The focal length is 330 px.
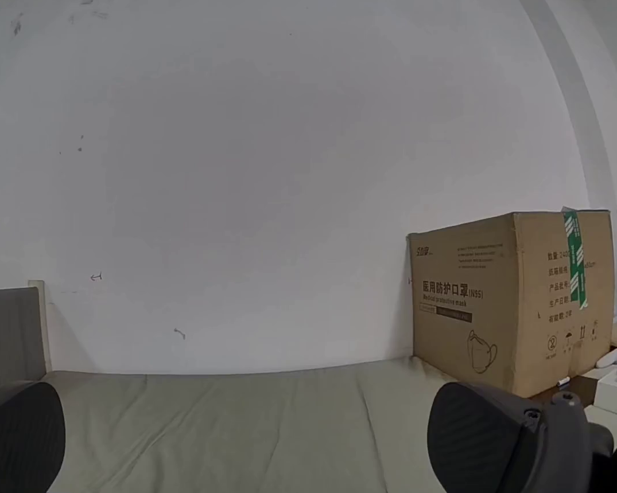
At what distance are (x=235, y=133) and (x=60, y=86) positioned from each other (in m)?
0.901

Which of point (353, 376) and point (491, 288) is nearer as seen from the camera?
point (491, 288)

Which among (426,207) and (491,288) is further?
(426,207)

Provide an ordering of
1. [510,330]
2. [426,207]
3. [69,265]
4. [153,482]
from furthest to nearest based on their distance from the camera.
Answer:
1. [426,207]
2. [69,265]
3. [510,330]
4. [153,482]

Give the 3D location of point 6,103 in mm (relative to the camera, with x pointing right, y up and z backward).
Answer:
(-1453, 715, -1011)

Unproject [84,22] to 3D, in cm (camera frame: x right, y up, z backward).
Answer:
(-108.6, 116.3, -112.0)

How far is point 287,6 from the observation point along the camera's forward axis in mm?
1326

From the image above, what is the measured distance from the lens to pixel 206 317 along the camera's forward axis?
1167 millimetres

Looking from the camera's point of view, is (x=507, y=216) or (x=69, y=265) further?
(x=69, y=265)

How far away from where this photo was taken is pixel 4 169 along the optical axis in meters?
1.007

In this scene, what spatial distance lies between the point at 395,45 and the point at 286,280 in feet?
4.150

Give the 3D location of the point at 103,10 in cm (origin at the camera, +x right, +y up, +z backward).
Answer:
(-99.2, 123.2, -114.4)

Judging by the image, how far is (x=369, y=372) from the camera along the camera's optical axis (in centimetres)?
112.0

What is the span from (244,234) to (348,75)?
2.797 ft

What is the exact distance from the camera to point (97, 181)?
1110mm

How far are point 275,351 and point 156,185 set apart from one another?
2.618ft

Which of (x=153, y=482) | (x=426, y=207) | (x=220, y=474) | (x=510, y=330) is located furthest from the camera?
(x=426, y=207)

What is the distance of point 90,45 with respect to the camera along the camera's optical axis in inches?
44.23

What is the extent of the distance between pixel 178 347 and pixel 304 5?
168.4 cm

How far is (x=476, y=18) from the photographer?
1.557 metres

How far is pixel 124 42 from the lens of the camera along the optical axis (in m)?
1.160

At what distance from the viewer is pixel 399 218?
4.412ft

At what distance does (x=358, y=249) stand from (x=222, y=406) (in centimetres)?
77.3
